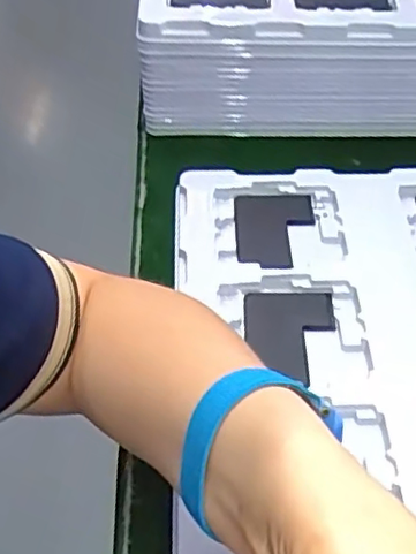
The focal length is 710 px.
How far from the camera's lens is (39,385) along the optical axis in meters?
0.336

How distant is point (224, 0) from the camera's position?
0.567 meters

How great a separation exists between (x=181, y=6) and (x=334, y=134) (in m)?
0.161

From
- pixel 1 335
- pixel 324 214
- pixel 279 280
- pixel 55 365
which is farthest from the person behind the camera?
pixel 324 214

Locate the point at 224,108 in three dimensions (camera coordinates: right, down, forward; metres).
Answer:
(0.014, -0.138, 0.593)

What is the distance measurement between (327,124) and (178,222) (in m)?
0.175

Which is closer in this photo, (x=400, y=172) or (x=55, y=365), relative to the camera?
(x=55, y=365)

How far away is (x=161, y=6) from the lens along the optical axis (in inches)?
22.09

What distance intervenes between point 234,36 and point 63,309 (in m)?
0.302

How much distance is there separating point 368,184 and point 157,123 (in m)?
0.184

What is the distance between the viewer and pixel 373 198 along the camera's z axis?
20.77 inches

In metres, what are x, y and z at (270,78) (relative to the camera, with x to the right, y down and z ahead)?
(0.050, -0.157, 0.571)

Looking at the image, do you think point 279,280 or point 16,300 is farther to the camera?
point 279,280

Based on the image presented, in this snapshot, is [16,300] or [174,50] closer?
[16,300]

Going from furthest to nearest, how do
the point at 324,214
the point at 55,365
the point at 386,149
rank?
the point at 386,149
the point at 324,214
the point at 55,365

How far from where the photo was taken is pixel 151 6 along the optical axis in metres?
0.563

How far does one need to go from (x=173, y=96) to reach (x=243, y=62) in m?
0.062

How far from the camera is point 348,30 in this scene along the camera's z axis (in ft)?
1.761

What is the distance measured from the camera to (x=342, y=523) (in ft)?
0.558

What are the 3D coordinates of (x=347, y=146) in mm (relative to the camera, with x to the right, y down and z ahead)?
(122, -113, 617)

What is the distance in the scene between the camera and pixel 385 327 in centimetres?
43.8

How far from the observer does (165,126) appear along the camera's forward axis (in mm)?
604

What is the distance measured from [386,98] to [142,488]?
37.1 centimetres
